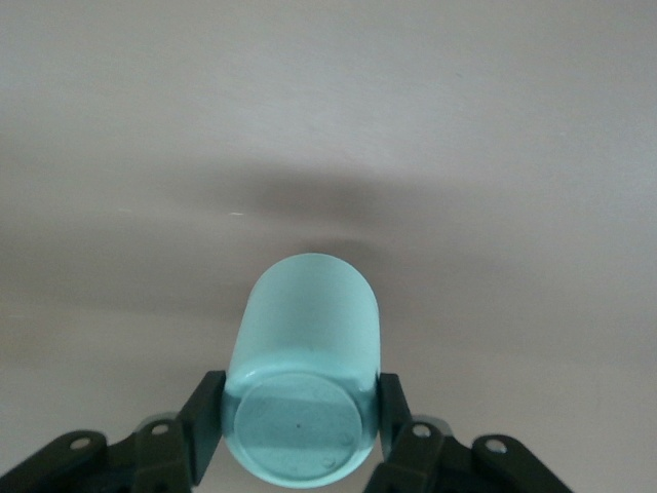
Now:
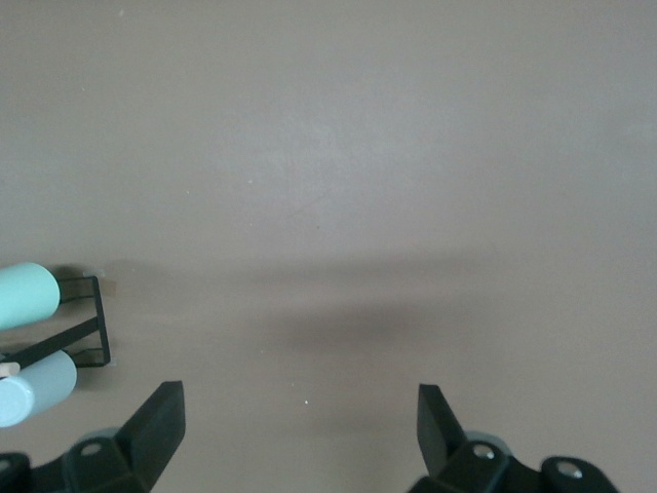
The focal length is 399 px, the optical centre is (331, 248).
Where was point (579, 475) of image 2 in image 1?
on the gripper
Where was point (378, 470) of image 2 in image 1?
out of view
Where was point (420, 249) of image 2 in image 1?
[487, 372]
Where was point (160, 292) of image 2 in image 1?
[51, 359]
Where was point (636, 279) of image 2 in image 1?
out of view
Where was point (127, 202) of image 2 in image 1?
[4, 203]
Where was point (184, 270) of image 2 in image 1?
[95, 333]
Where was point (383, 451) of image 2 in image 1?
out of view
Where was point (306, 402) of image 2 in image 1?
out of view
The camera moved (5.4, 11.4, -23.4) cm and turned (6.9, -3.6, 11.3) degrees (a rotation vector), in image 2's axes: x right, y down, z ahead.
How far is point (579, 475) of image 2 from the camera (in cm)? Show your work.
Match in image 1: it moves with the camera, so can't triangulate
Estimated depth: about 9.3 cm
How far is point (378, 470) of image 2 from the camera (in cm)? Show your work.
Match in image 1: out of view, so can't triangulate
Estimated depth: about 59.4 cm
